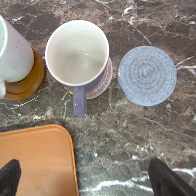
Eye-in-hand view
[request] What's the grasp width for the grey-blue coaster at (147, 76) (mm)?
[reply] ~107 mm
[request] How far back from the lens is the grey-blue coaster at (147, 76) (mm)?
[reply] ~245 mm
